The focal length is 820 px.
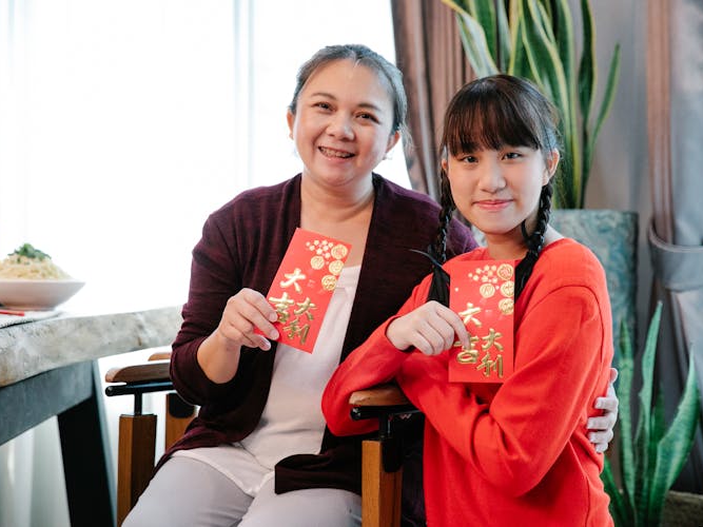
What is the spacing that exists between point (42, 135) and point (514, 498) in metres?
2.46

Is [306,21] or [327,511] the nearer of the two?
[327,511]

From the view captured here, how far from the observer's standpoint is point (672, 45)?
2.47 m

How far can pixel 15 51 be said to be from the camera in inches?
120

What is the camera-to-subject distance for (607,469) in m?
2.27

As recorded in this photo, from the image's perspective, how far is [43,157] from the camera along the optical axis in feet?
10.1

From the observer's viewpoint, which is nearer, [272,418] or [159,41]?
[272,418]

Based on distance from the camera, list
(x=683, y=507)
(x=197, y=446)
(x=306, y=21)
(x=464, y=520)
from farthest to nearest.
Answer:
(x=306, y=21)
(x=683, y=507)
(x=197, y=446)
(x=464, y=520)

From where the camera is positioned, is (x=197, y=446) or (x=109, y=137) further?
(x=109, y=137)

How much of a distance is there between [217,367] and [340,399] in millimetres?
256

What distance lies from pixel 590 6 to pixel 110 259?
1911 mm

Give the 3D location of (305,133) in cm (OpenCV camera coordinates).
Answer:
(-9, -25, 159)

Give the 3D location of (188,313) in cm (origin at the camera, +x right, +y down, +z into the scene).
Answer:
(-33, 10, 164)

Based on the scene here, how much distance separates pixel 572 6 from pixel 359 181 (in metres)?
1.55

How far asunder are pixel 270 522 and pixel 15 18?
2421mm

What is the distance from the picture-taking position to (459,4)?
2623mm

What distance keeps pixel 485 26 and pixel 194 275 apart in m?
1.47

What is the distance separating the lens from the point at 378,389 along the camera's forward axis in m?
1.33

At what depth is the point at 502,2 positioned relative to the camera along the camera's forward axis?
2.68 m

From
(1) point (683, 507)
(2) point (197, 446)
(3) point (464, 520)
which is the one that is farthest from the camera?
(1) point (683, 507)

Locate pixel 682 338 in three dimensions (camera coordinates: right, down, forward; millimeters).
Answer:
(1030, 235, 2550)

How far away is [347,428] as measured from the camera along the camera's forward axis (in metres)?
1.43

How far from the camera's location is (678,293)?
2.54 meters
